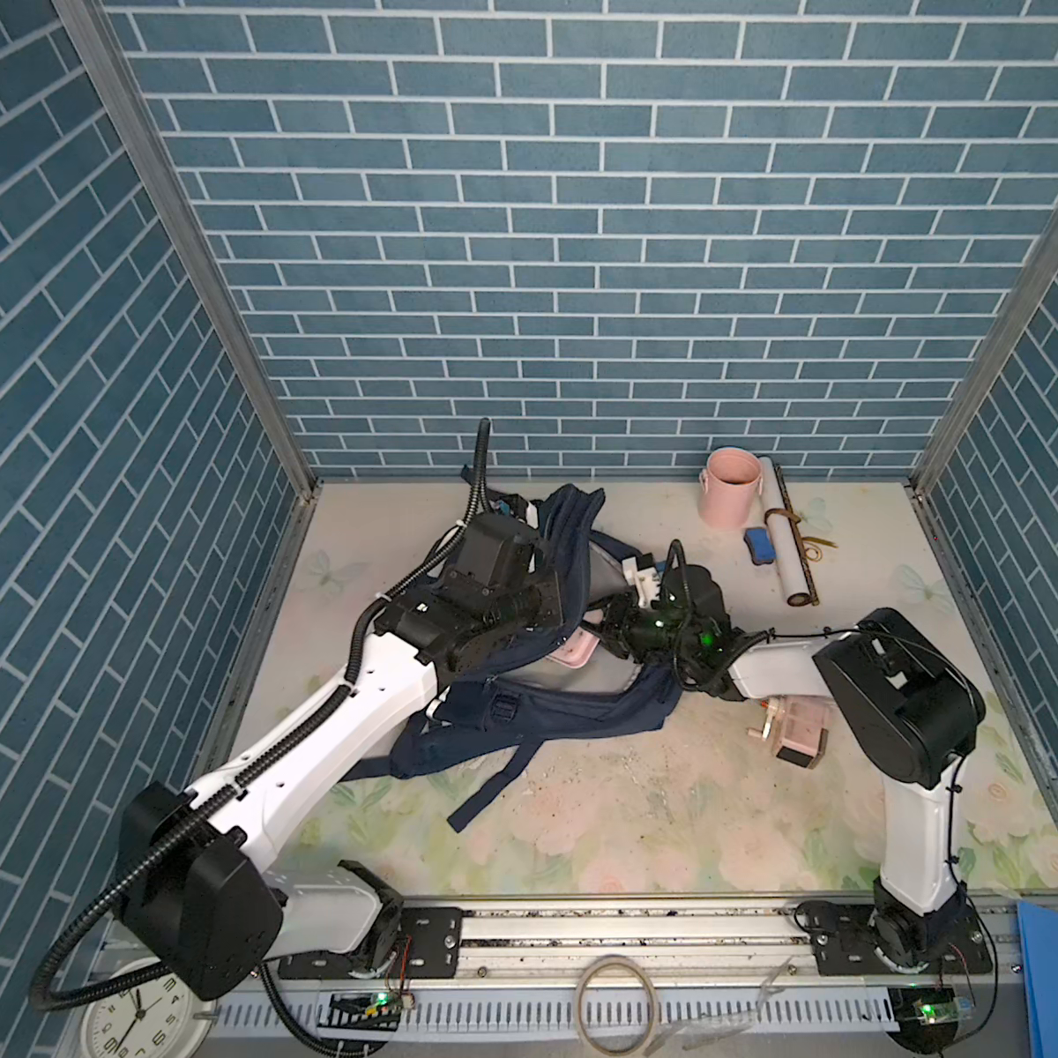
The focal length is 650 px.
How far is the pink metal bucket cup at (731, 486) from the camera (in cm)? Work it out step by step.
Opposite edges: (731, 445), (731, 528)
Physical size ≈ 14.8 cm
Size in pixels = 528 − 445 = 83 px
Distance = focal length × physical size / size in pixels = 650 × 14.8 / 83 = 115.9 cm
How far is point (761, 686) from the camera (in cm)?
71.1
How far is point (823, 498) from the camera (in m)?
1.228
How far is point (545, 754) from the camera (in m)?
0.896
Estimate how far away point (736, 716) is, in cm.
93.8
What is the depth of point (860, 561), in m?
1.124
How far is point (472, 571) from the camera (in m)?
0.588
